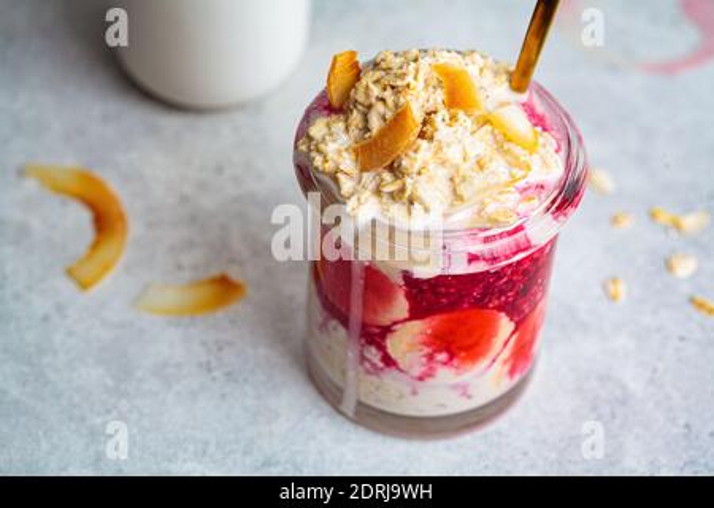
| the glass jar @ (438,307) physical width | 9 cm |
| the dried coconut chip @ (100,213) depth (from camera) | 61 cm |
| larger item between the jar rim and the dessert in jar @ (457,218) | The dessert in jar |
